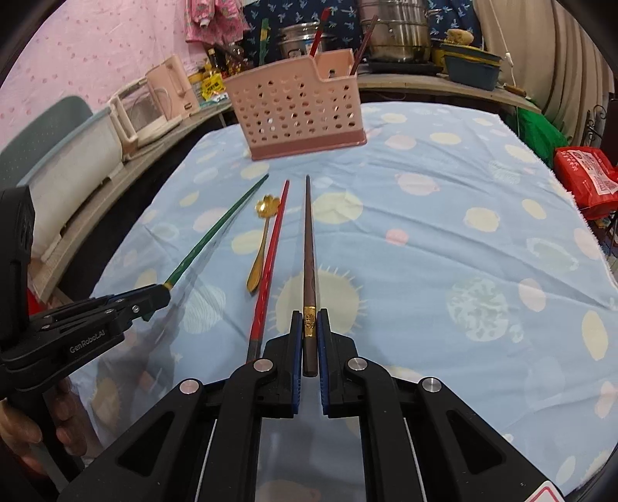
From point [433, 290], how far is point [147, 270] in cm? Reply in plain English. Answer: Straight-line distance, point [433, 290] to point [147, 270]: 29.5 cm.
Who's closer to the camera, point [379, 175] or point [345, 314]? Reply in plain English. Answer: Comparing point [379, 175] with point [345, 314], the nearer to the camera is point [345, 314].
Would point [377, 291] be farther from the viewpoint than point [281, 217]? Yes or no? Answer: No.
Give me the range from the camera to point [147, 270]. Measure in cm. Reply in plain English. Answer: From where the picture was taken, point [147, 270] is about 23.9 cm away.
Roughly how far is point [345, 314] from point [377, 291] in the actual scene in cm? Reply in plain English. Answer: The 3D distance between point [345, 314] and point [377, 291] comes to 2.8 cm.
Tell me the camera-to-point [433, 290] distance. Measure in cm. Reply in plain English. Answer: Point [433, 290] sits 15.2 cm from the camera.
